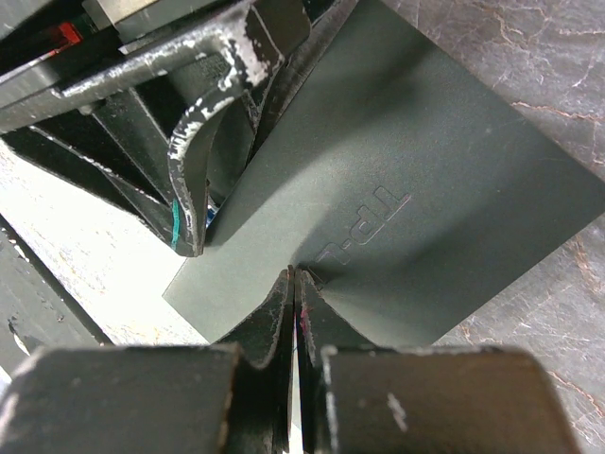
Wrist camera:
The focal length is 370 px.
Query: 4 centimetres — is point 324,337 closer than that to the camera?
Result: No.
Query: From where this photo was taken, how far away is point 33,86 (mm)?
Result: 82 millimetres.
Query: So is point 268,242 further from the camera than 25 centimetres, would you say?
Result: No.
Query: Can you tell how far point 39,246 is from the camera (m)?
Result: 0.249 metres.
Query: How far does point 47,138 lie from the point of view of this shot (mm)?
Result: 116 millimetres.
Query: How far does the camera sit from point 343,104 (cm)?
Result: 12.6 centimetres.
